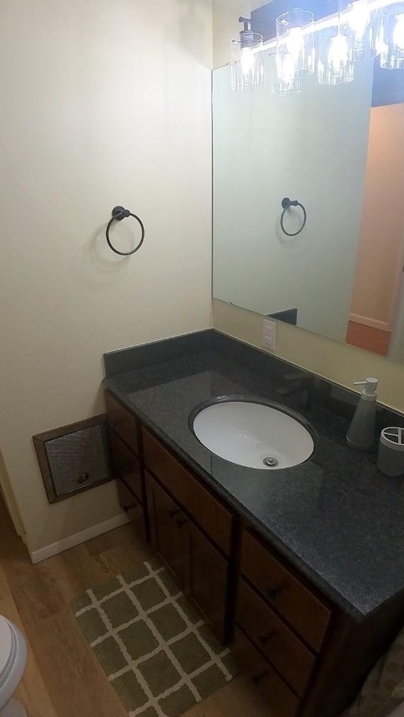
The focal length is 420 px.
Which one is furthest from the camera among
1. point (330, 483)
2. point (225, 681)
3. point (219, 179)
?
point (219, 179)

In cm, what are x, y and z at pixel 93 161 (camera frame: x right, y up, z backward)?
(-36, 65, -140)

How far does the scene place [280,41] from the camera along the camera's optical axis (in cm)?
129

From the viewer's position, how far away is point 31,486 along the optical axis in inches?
65.5

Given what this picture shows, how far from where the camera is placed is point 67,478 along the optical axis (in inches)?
68.4

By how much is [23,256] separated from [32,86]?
1.60 feet

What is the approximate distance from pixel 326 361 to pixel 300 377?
0.37ft

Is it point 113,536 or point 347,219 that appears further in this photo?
point 113,536

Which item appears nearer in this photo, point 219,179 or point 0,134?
point 0,134

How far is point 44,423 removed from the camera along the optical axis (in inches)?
63.3

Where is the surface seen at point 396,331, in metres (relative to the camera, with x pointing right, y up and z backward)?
(0.54, 0.07, -1.20)

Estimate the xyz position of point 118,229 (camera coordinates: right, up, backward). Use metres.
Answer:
(-0.30, 0.46, -1.51)

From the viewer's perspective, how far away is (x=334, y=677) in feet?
3.35

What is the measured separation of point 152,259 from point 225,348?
0.50 metres

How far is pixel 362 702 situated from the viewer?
3.76ft

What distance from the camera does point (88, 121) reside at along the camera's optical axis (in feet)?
4.45

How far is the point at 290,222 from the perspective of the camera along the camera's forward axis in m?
1.47

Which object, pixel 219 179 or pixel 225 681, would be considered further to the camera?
pixel 219 179

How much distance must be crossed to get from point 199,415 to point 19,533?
113 cm

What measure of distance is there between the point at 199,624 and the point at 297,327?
1194 mm

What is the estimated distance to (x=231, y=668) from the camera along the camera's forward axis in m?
1.44

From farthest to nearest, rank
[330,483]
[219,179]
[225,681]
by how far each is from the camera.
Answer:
[219,179], [225,681], [330,483]

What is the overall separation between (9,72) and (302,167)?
2.97ft
